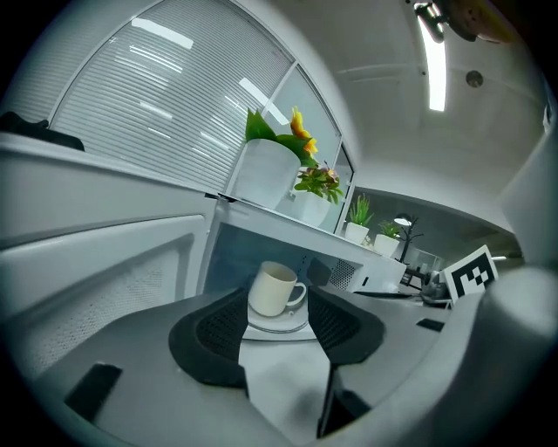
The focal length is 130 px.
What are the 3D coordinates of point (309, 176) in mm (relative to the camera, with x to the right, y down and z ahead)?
(68, -105, 282)

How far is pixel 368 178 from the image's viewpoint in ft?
6.917

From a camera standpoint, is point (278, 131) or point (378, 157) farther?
point (378, 157)

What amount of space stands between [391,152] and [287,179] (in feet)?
9.612

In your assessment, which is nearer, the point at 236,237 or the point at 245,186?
the point at 245,186

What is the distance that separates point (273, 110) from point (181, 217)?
1062 millimetres

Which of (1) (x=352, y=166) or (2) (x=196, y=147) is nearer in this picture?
(2) (x=196, y=147)

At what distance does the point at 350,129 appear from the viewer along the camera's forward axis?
5.293 feet

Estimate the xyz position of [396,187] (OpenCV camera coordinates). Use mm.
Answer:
(1996, -618, 1779)

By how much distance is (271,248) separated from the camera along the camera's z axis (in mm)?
466

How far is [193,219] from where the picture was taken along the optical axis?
0.094 metres

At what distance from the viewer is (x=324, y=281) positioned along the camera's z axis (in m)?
0.324

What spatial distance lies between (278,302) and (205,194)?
233mm

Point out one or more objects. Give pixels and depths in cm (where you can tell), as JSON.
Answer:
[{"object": "cream cup", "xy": [275, 287], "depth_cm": 22.8}, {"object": "glass turntable", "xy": [282, 326]}]

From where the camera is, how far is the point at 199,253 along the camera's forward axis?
0.416 ft

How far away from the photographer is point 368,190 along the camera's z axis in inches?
85.60

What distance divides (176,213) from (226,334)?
8.0cm

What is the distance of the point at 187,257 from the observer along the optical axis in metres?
0.107
